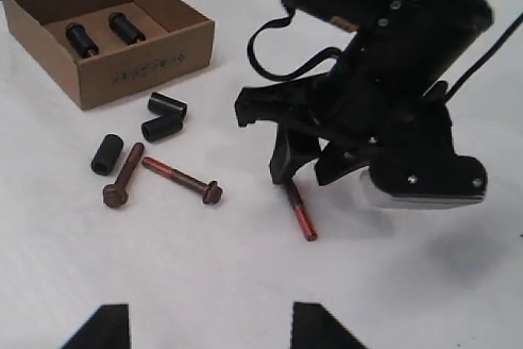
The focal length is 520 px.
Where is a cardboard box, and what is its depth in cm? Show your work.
Position in the image: (146, 66)
Endpoints: (27, 51), (198, 10)
Size in pixels = √((198 − 27)² + (51 − 10)²) = 176 px
Real size ≈ 16.9 cm
Distance = focal length × real size / size in pixels = 520 × 16.9 / 176 = 49.9 cm
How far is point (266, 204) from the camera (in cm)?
43.9
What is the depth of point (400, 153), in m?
0.297
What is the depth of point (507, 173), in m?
0.494
